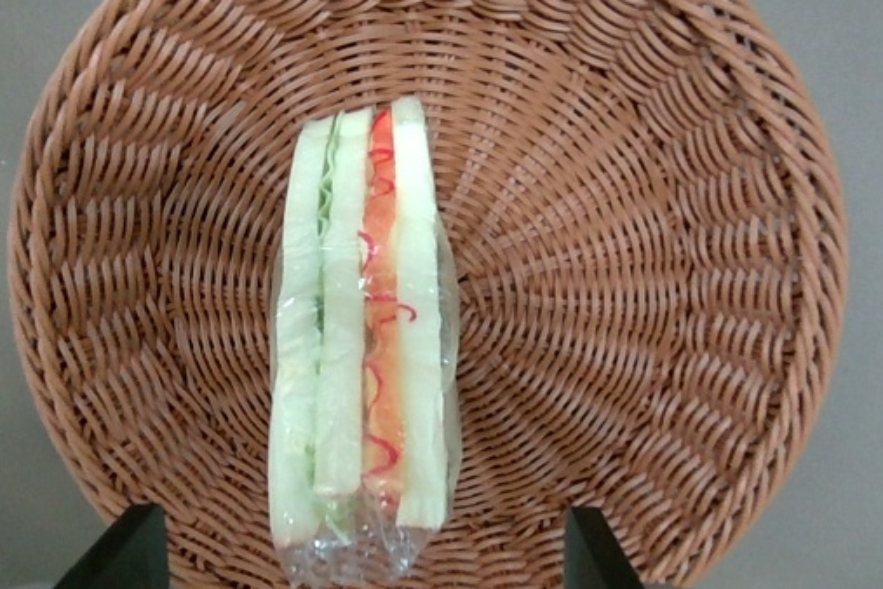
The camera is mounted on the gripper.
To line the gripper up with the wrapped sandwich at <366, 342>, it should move 0.00 metres to the left and 0.03 metres up.
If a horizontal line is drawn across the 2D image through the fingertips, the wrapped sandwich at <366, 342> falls above it.
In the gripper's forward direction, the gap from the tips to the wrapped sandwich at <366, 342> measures 0.04 metres.
